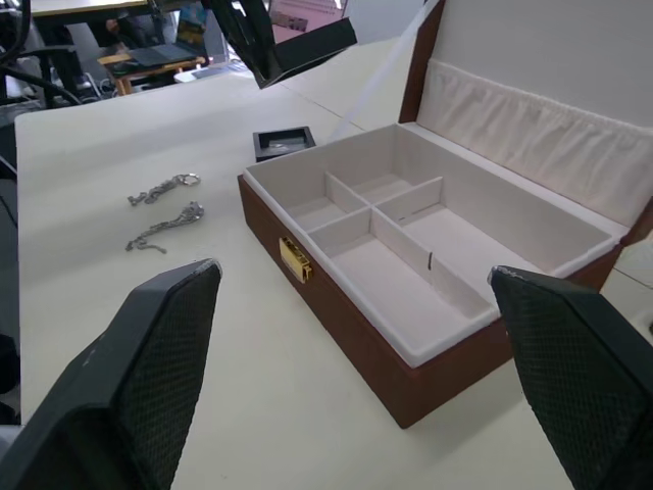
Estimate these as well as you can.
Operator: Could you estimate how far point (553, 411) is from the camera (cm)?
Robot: 7.8 cm
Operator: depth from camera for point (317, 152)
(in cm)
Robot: 34.8 cm
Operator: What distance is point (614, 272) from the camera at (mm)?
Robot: 298 mm
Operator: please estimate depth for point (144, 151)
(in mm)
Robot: 490 mm
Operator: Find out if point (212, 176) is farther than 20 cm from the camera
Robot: yes
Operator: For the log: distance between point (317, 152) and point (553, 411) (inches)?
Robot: 11.7 in
